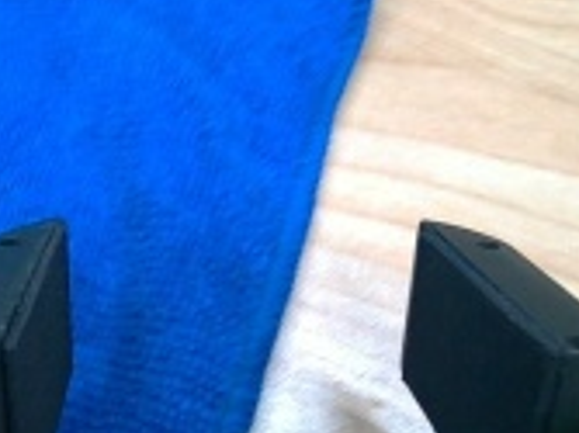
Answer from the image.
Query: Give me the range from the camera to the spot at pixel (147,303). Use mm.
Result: Looks like 124 mm.
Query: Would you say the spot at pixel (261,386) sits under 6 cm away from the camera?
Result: No
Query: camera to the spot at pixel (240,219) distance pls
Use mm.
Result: Estimated at 135 mm.
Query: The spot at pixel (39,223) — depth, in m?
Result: 0.099 m from the camera.
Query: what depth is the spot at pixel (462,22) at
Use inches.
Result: It's roughly 6.9 in from the lens.
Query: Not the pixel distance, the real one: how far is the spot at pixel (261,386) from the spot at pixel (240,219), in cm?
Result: It's about 3.1 cm.
